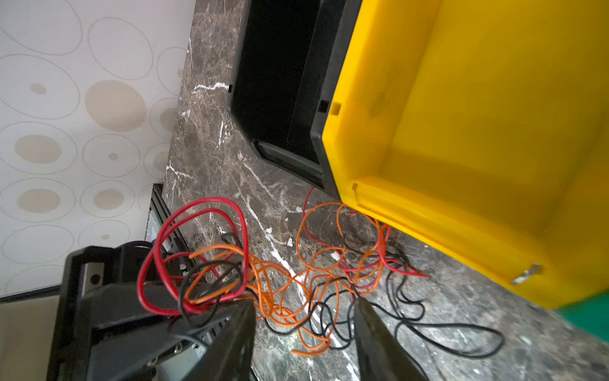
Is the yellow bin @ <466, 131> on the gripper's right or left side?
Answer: It's right for the yellow bin @ <466, 131>.
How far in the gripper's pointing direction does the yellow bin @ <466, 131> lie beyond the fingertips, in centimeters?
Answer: I'd say 8.0 centimeters.
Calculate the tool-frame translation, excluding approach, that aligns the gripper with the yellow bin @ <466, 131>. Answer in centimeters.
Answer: Shift 11.0 centimeters to the right and 5.6 centimeters up.
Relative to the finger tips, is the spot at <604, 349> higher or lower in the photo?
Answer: The spot at <604, 349> is lower in the photo.
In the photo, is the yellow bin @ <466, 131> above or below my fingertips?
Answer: The yellow bin @ <466, 131> appears above the fingertips in the photo.
